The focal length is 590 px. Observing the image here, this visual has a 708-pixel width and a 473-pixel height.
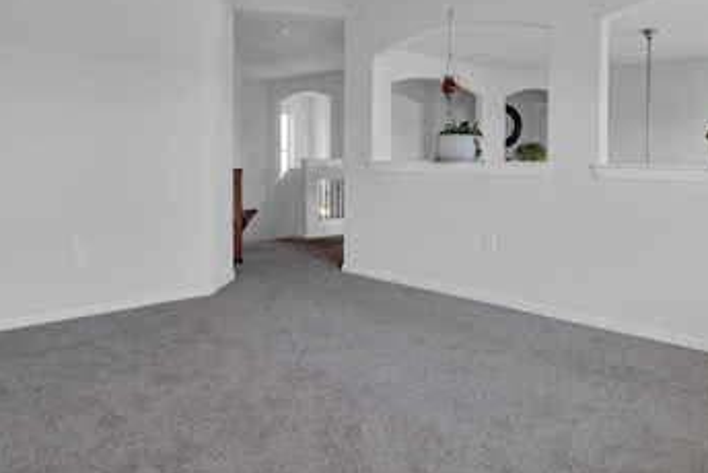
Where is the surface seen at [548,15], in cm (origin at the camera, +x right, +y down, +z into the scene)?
(138, -157, 391)

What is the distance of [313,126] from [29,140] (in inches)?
348

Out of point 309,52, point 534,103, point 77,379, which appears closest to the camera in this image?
point 77,379

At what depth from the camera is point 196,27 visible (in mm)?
4600

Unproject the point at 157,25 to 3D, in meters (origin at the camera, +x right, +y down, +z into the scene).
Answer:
(-1.46, -1.59, 4.41)

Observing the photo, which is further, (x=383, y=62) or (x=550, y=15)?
(x=383, y=62)

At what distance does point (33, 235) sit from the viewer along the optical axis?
13.4 ft

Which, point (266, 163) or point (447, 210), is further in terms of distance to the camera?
point (266, 163)

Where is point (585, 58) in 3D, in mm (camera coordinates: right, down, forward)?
(1566, -1202, 3736)

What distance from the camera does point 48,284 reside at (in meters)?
4.18

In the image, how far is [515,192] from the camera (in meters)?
4.26

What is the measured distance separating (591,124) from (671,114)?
451 cm

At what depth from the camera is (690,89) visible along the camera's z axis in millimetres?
7108

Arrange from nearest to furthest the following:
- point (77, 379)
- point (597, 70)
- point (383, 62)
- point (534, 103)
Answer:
1. point (77, 379)
2. point (597, 70)
3. point (383, 62)
4. point (534, 103)

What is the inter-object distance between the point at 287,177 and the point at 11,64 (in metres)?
4.49

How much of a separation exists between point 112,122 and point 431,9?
2.62 metres

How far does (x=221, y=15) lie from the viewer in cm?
482

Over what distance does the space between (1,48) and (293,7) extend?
2431 mm

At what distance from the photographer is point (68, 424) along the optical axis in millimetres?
2617

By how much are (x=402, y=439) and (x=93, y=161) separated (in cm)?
305

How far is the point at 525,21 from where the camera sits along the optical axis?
4054mm

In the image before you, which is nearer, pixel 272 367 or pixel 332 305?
pixel 272 367

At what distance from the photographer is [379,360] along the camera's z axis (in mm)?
3275
